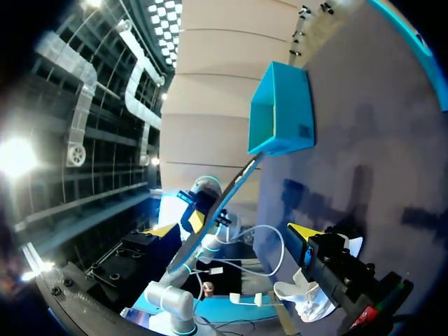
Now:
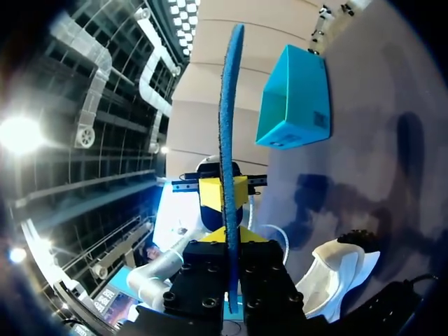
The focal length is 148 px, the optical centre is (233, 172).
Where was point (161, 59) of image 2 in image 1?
[145, 70]
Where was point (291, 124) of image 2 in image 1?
[280, 139]
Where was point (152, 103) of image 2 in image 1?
[139, 115]
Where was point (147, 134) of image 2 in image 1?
[136, 147]
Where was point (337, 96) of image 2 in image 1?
[319, 109]
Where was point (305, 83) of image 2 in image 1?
[290, 99]
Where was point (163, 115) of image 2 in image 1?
[151, 126]
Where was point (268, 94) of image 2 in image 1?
[256, 105]
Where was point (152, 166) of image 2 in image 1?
[144, 179]
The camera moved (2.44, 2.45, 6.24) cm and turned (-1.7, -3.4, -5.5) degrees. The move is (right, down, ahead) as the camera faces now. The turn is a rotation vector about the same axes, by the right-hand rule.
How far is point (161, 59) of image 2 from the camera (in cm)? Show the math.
In image 1: (145, 70)
Lens distortion: too large to triangulate
Depth ≈ 347.4 cm
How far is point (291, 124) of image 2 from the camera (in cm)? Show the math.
In image 1: (280, 139)
Lens distortion: too large to triangulate
Depth ≈ 32.8 cm
